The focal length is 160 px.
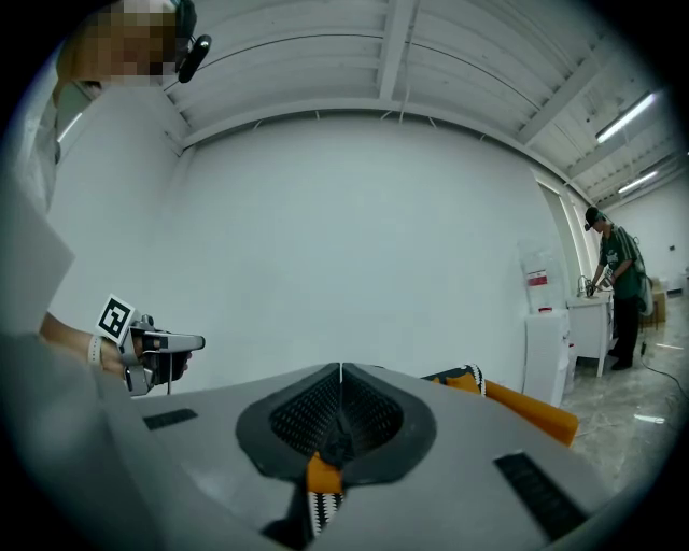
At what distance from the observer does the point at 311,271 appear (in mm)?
843

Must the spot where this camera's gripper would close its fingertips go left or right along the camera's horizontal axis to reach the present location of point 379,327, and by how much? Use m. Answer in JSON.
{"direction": "right", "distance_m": 0.186}

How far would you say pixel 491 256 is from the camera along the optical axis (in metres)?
0.887

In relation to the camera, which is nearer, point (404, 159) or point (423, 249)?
point (423, 249)

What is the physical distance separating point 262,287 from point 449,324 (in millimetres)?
1051

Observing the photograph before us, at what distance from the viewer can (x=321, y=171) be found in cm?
96.0

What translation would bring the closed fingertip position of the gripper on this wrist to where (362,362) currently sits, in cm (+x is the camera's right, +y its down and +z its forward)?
(9.7, 37.5, 65.6)

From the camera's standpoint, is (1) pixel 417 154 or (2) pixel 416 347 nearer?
(2) pixel 416 347

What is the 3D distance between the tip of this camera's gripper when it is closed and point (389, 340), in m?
0.770

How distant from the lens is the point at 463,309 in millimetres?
820

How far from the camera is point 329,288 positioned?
0.831 meters

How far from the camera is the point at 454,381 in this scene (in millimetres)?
662

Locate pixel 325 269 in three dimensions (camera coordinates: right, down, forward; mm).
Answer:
(-99, -40, 848)

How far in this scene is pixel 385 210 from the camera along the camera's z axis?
919 mm

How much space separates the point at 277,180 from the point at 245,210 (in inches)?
11.25

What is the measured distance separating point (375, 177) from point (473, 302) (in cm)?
100.8

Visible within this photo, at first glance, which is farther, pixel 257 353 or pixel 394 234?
pixel 394 234

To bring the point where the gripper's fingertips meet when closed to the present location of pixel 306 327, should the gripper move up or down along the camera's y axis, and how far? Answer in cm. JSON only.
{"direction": "down", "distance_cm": 20.3}

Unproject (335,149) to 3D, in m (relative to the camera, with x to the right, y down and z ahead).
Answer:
(-0.066, -0.934, 1.003)

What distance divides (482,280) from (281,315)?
1.222 metres

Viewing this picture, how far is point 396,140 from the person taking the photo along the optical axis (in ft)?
3.413

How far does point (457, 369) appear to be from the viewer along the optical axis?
74.6 centimetres

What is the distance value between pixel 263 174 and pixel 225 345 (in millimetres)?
1108

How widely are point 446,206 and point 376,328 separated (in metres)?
0.921

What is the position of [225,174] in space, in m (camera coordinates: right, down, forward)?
(-0.882, -0.762, 0.930)
